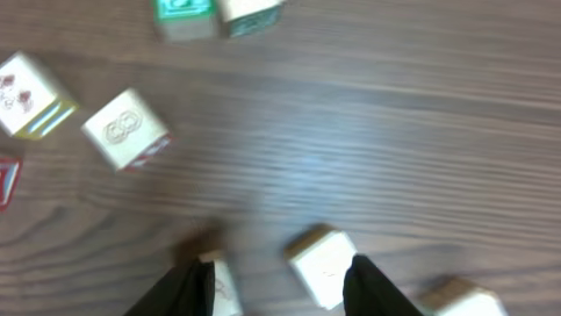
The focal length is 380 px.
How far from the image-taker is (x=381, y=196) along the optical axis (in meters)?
0.23

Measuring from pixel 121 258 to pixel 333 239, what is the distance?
12.0cm

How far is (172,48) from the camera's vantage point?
8.77 inches

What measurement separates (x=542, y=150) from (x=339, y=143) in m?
0.13

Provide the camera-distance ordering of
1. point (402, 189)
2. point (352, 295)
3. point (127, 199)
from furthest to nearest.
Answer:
point (402, 189), point (127, 199), point (352, 295)

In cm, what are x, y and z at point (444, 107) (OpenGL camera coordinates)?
(10.4, 3.2, -24.1)

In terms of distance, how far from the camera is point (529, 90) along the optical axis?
249 mm

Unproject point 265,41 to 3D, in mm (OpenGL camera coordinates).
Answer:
(-9, 72, -230)

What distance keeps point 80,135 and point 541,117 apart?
288 millimetres

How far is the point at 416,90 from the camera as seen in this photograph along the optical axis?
9.44 inches

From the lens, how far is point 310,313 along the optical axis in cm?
22.5

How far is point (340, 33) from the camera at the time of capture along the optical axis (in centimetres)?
23.6

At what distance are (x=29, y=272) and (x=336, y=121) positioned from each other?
0.644 feet

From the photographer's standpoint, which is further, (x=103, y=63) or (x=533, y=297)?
(x=533, y=297)

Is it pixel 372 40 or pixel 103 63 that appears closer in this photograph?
pixel 103 63

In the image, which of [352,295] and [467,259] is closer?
[352,295]

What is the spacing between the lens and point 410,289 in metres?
0.23

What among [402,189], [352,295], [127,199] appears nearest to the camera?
[352,295]

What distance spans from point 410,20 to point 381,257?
0.493 feet

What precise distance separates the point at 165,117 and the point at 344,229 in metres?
0.12

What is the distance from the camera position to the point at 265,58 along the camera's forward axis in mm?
229

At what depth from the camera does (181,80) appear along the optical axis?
222mm

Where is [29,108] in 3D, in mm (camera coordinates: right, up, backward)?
(-126, 25, -183)
